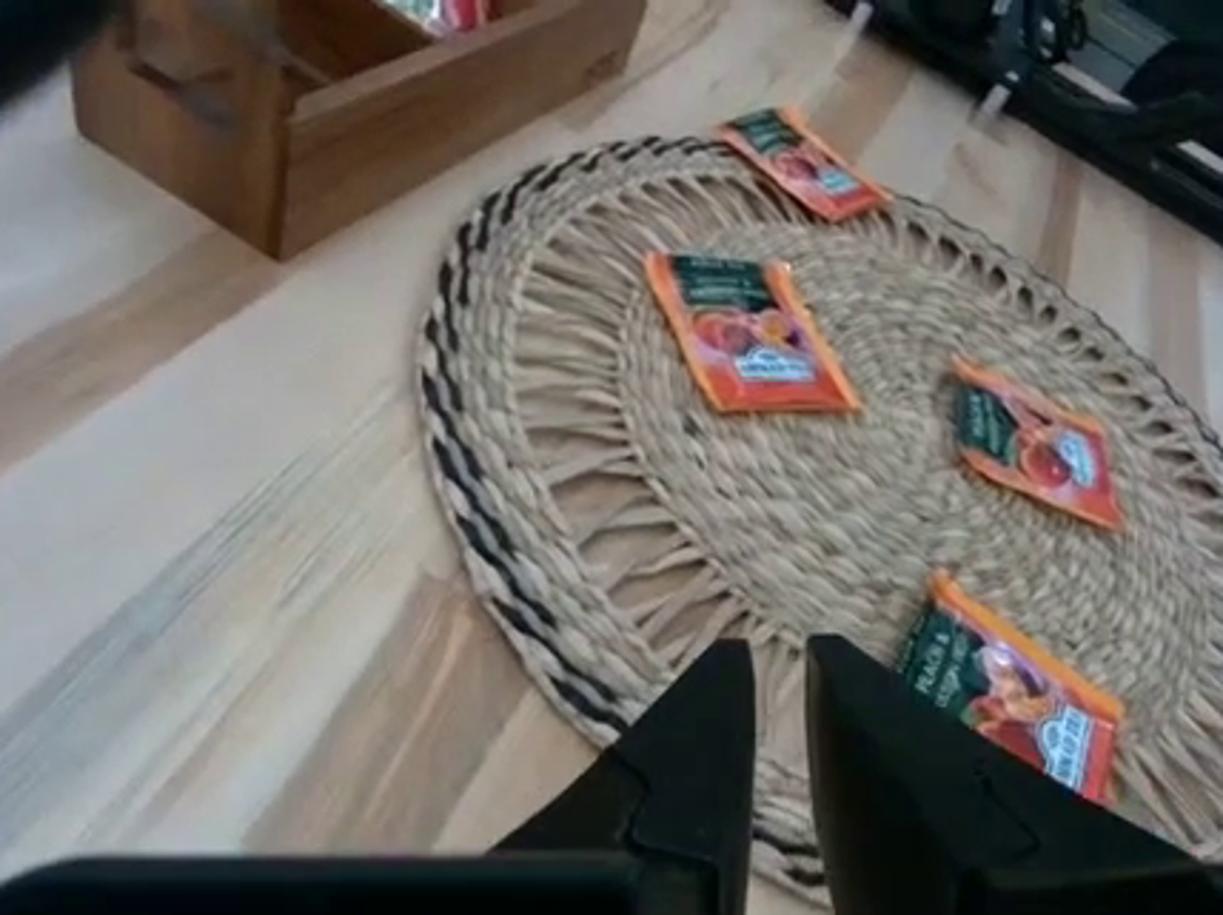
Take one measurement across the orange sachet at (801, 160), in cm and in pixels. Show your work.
Real span ~ 7.6 cm
Edges: (746, 115), (863, 212)
Span in the image = sqrt((863 - 746)**2 + (212 - 115)**2) = 152 px
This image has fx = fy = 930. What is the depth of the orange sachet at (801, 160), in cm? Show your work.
Depth = focal length * real span / span in the image = 930 * 7.6 / 152 = 46.5 cm
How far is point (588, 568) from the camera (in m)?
0.255
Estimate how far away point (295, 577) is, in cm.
22.4
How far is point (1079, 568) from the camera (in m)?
0.340
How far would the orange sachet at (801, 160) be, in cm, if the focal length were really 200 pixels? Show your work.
Depth = focal length * real span / span in the image = 200 * 7.6 / 152 = 10.0 cm
